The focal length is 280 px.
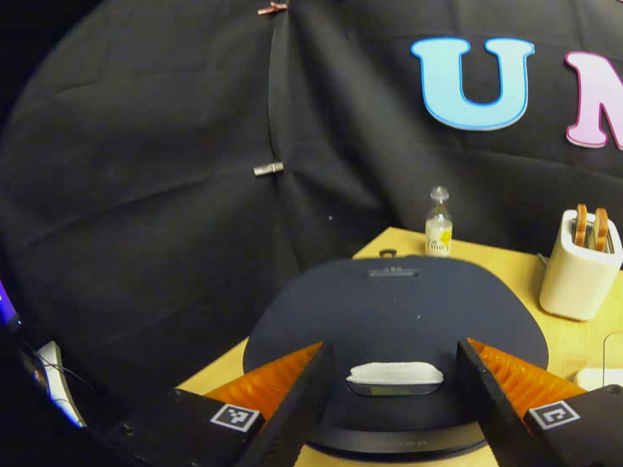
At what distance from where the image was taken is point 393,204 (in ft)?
2.520

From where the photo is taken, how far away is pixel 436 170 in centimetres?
66.1

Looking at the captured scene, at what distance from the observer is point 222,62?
684 mm

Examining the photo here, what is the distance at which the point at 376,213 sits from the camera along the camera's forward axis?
83.1cm

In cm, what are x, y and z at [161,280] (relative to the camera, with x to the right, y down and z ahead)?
(-45.9, 14.9, 71.6)

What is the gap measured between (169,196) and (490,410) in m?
0.822

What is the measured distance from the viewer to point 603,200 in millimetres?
368

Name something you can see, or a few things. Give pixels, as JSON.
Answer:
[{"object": "closed rice cooker", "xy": [394, 319]}]

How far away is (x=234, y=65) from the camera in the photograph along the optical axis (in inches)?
28.27

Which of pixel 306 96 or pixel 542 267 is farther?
pixel 306 96

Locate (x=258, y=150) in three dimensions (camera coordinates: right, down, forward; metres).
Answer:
(-0.196, -0.310, 0.887)

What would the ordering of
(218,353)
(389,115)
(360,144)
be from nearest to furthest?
(389,115)
(360,144)
(218,353)

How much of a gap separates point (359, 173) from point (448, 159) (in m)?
0.279

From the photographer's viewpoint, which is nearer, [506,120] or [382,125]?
[506,120]

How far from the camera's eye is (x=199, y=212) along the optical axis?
78.5cm

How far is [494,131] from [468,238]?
344mm

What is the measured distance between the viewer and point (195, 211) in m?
0.776

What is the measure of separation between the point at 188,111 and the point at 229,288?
2.110ft
